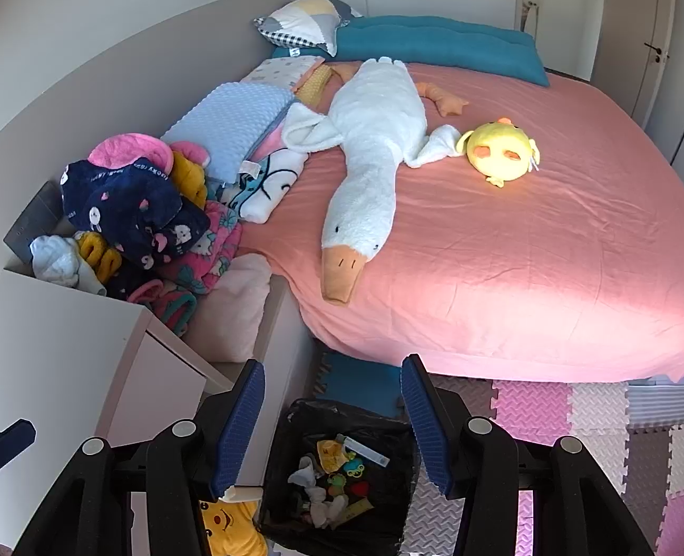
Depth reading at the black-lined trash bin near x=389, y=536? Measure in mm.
546 mm from the camera.
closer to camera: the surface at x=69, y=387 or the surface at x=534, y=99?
The nearer one is the surface at x=69, y=387.
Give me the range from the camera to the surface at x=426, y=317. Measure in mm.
Depth: 683 mm.
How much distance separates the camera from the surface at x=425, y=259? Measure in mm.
The depth is 640 mm.
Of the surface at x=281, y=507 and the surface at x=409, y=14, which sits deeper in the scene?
The surface at x=409, y=14 is the farther one.
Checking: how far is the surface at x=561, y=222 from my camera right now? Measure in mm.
662 mm from the camera.
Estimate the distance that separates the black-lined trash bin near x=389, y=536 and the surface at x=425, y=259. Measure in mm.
I get 622 mm.
